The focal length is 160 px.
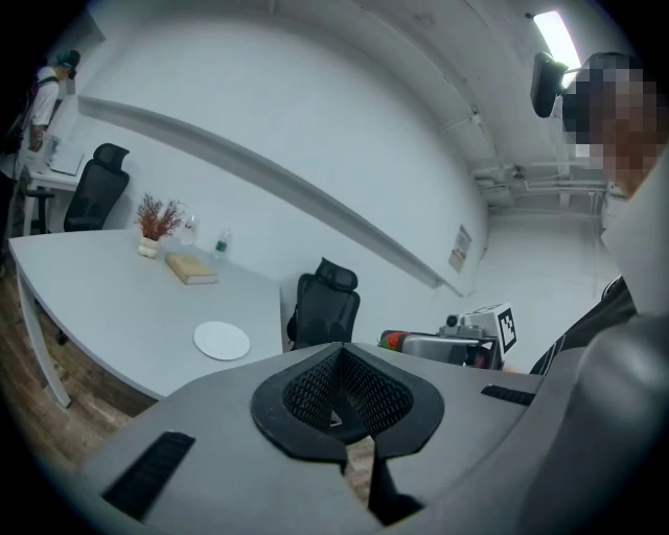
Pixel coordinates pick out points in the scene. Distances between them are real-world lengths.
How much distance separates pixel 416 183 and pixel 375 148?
50.5 cm

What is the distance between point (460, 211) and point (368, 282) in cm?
150.8

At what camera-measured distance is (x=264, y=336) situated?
1.547 ft

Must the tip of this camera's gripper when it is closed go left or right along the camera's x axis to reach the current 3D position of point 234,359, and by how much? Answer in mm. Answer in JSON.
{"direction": "left", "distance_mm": 260}

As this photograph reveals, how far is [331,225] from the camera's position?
3.985ft

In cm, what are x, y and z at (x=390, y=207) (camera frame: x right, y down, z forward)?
(43.7, -48.9, 121.8)

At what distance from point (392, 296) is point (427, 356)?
1.536 metres

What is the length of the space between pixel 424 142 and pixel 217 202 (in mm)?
1944

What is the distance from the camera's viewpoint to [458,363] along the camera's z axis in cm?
12.5

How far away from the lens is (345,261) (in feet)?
4.292

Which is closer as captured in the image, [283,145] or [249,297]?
[249,297]

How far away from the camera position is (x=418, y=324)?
1.839 m

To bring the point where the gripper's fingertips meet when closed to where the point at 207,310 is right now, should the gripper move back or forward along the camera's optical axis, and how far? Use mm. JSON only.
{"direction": "forward", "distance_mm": 315}

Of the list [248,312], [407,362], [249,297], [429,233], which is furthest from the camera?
[429,233]

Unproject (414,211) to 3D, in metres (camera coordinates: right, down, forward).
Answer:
(0.707, -0.507, 1.321)

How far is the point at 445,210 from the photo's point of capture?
1.495m

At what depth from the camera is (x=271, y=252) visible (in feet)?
3.550

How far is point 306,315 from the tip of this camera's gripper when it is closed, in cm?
85.7

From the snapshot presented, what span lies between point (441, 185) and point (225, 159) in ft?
6.580

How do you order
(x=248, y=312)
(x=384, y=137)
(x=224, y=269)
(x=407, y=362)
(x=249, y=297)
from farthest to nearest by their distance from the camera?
1. (x=384, y=137)
2. (x=224, y=269)
3. (x=249, y=297)
4. (x=248, y=312)
5. (x=407, y=362)

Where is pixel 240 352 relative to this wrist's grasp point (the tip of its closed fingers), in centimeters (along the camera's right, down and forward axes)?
(-25.8, 17.0, 23.3)

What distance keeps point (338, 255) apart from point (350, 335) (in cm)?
62.7

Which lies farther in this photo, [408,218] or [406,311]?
[406,311]

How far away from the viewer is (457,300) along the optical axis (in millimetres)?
1989

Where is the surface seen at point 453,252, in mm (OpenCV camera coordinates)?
(1409, -175, 1668)

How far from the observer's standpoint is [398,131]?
1.124m
